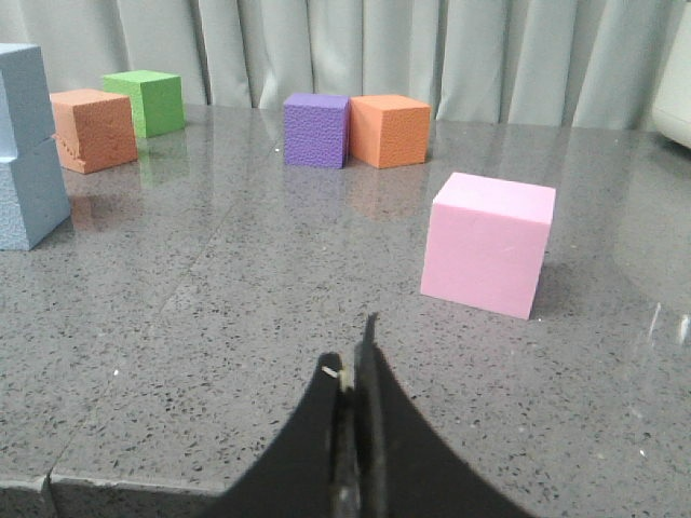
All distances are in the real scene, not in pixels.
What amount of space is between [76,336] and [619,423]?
25.6 cm

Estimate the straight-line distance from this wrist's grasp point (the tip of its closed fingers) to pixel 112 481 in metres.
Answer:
0.13

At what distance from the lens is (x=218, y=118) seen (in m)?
0.70

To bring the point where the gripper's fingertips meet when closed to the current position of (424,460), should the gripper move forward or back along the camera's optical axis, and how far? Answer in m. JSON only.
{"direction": "back", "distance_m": 0.043}

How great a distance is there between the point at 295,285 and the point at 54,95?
0.33 meters

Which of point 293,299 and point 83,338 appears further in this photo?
point 293,299

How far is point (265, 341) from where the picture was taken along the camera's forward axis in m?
0.27

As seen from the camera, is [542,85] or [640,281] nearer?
[640,281]

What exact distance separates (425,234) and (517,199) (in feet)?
0.34

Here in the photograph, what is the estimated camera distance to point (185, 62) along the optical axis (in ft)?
2.42

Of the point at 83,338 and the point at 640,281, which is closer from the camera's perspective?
the point at 83,338

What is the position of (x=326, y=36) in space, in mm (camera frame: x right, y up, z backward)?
(-21, 284, -720)

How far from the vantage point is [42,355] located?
0.25 m

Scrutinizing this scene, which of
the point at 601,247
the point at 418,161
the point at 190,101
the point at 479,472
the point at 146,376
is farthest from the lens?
the point at 190,101

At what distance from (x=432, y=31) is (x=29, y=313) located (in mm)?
590

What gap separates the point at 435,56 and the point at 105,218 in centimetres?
49.2

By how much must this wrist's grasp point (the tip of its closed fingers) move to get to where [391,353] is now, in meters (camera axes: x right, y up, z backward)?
(0.022, -0.022, -0.149)

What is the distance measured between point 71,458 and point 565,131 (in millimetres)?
690

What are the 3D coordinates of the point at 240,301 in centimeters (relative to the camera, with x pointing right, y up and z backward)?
(-5.8, -3.1, -30.3)

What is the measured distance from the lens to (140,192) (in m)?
0.45

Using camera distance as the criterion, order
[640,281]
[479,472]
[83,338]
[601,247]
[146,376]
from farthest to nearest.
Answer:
1. [601,247]
2. [640,281]
3. [83,338]
4. [146,376]
5. [479,472]

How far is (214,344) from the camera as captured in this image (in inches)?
10.47

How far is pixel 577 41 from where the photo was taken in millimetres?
702

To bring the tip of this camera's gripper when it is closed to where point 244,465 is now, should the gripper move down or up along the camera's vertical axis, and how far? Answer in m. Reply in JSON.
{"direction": "down", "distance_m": 0.050}

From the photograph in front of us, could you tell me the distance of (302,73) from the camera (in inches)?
29.01

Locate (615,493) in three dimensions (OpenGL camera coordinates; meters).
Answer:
(0.101, -0.091, -0.197)

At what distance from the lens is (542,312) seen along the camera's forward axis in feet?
1.00
